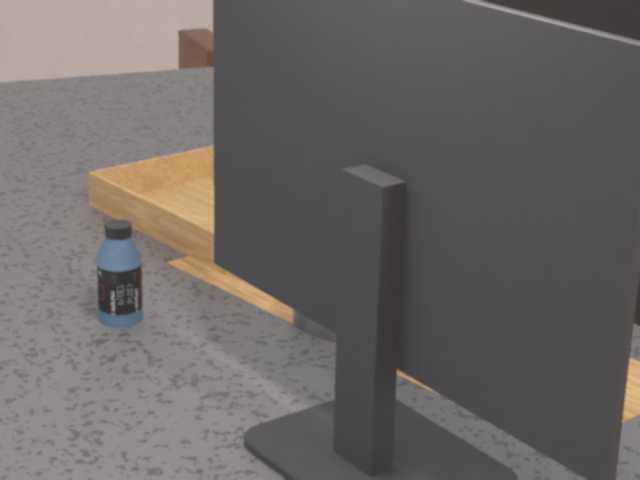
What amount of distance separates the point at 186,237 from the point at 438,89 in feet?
2.280

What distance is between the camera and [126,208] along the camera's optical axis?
1.820 meters

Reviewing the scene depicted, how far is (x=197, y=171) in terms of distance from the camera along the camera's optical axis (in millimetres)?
1993

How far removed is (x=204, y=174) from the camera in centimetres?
200.3

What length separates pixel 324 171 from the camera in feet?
4.045

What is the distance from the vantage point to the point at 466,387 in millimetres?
1132

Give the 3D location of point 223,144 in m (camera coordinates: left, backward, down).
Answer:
(0.095, -1.362, -0.094)

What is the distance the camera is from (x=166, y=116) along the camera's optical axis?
2.314 m

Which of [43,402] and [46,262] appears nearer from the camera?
[43,402]

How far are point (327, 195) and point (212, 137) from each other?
0.995 m

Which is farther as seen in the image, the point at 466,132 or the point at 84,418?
the point at 84,418

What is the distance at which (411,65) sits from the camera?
110.8cm

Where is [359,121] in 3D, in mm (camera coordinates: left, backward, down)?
(-34, -1177, -101)

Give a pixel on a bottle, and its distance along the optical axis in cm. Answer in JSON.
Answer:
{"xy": [119, 276], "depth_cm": 150.4}

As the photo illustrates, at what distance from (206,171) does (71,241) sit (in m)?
0.300

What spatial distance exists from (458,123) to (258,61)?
275 mm

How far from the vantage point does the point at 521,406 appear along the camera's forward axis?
1.082 metres

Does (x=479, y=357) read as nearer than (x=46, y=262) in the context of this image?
Yes
